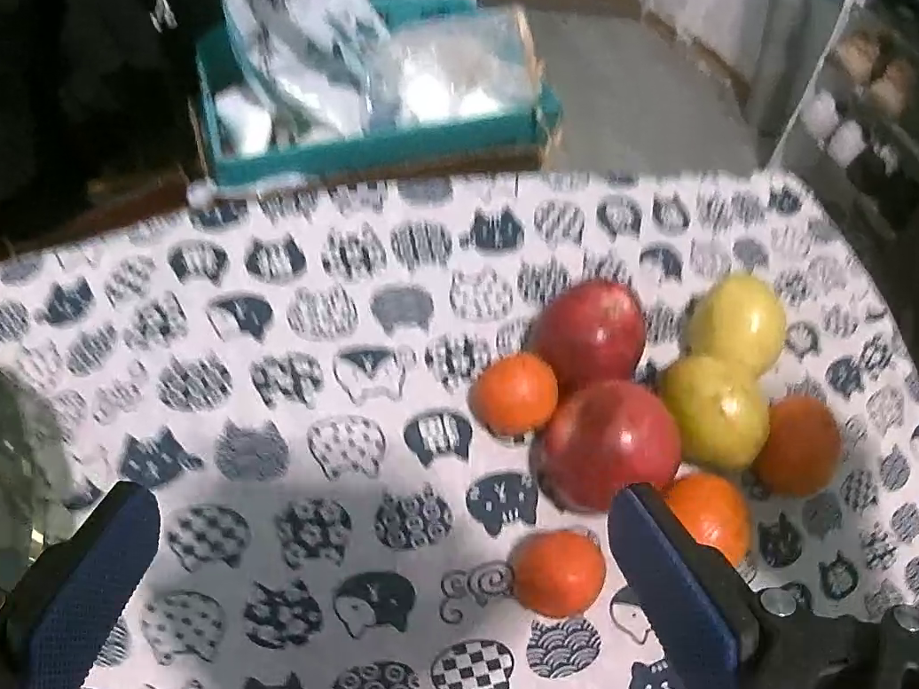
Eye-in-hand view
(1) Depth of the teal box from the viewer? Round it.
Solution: 0.51 meters
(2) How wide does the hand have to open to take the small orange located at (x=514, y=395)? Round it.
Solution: 0.05 meters
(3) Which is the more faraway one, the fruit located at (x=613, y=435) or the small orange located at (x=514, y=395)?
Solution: the small orange
